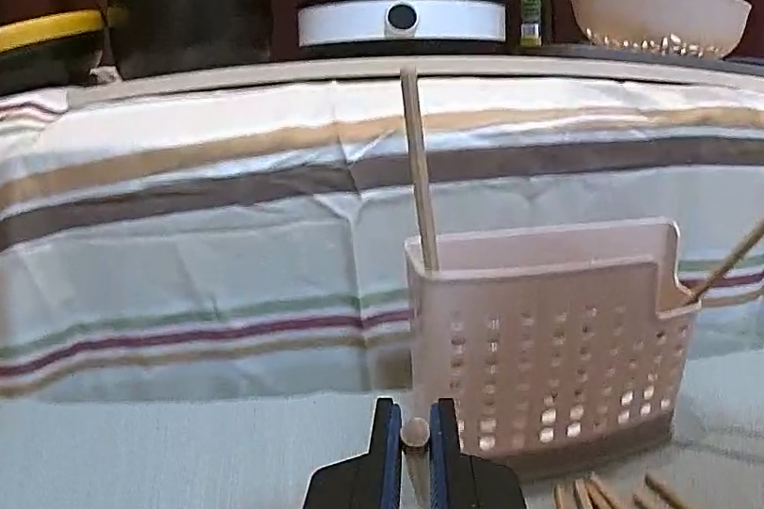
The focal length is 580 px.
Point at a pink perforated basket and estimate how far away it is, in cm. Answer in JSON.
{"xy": [547, 345], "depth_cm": 32.0}
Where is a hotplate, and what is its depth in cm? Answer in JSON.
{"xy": [459, 22], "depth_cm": 58.3}
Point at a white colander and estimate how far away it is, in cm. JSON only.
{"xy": [659, 20], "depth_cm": 55.1}
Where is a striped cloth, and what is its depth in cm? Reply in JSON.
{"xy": [226, 230], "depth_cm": 49.8}
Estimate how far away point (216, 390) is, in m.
0.56
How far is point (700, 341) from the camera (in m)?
0.57
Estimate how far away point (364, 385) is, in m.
0.56
